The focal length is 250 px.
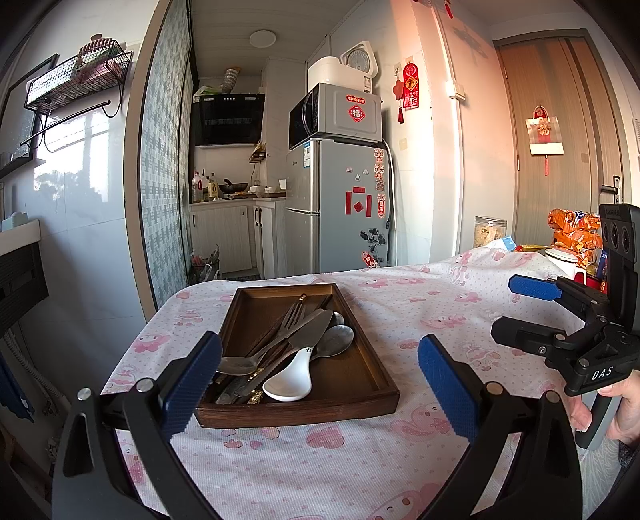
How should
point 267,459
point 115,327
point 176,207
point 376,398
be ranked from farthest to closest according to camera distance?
point 176,207, point 115,327, point 376,398, point 267,459

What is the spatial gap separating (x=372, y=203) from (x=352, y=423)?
0.994m

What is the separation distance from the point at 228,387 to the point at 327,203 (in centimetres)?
87.5

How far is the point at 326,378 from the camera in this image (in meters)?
0.232

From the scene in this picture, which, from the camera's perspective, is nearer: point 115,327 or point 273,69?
point 115,327

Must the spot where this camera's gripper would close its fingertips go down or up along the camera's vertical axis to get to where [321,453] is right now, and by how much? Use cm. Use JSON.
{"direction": "down", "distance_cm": 11.3}

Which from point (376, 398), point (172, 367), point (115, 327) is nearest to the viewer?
point (172, 367)

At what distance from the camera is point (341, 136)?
3.030 ft

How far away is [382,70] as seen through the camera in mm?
975

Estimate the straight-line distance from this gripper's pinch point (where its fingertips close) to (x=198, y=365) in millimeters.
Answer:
68

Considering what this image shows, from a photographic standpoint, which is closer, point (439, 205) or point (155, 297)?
point (155, 297)

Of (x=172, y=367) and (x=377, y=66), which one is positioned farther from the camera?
(x=377, y=66)

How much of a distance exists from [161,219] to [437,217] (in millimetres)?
1305

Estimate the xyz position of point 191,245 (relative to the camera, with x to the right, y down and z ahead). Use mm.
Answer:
(-1112, -168, 1958)

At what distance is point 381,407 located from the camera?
18.4cm

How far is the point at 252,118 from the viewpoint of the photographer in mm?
2129

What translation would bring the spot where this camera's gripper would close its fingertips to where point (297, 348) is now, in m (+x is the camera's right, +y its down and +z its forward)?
(-0.023, 0.057, 0.129)

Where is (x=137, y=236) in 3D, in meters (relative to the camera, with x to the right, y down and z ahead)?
(-0.567, -0.089, 0.620)

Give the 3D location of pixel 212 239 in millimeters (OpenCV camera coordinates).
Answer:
(-930, -221, 2028)

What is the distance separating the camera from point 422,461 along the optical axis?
5.24 inches

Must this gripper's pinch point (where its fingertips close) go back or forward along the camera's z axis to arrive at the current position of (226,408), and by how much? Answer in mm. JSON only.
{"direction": "forward", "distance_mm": 33}

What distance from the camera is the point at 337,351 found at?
26.7cm

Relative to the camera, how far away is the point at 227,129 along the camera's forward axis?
7.078 ft

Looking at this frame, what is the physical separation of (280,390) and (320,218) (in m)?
0.856

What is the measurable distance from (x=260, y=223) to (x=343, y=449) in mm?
1748

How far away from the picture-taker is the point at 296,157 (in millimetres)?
1041

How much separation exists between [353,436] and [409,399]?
0.231 ft
